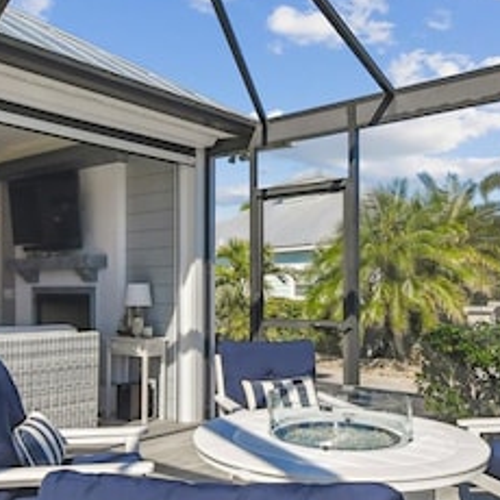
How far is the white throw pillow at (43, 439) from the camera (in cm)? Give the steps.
Opposite edges: (38, 413), (38, 466)
Actual span ~ 25.5 cm
Span in the image = 466 - 413 = 53 px
Focal length ~ 630 px
Distance = focal length * actual span / span in the image = 630 * 25.5 / 53 = 303.1 cm
